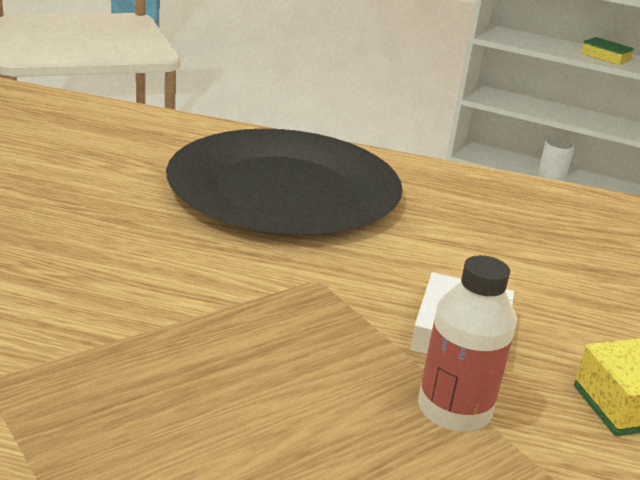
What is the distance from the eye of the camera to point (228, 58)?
359.3 centimetres

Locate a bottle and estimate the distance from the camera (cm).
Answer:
(469, 347), 55.8 cm

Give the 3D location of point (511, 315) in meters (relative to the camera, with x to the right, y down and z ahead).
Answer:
(0.126, 0.050, 0.564)

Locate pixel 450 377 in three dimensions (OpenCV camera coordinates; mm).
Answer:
(88, 92, 574)

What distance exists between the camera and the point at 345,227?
79.9 centimetres

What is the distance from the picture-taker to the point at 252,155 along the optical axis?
3.084 ft

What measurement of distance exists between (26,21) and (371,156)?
1643 millimetres

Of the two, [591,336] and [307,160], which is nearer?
[591,336]

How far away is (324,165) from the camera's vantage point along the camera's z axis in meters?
0.939

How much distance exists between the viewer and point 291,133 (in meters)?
0.981

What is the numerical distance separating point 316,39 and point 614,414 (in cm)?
351.6

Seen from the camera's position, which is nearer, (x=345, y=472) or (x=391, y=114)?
(x=345, y=472)

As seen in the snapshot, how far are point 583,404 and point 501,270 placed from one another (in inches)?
5.85

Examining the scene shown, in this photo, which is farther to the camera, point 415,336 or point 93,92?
point 93,92

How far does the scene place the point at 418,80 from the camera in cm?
359.2

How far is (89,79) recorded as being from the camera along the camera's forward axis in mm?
3223

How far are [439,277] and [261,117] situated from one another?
241.5cm

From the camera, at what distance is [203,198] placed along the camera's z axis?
2.716 ft
